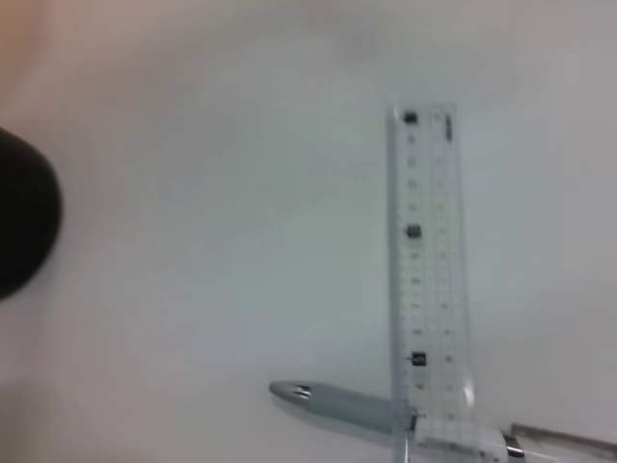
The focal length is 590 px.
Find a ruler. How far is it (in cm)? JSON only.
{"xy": [431, 380], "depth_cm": 22.1}
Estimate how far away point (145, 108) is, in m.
0.261
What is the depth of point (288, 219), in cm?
24.1
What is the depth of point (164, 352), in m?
0.238
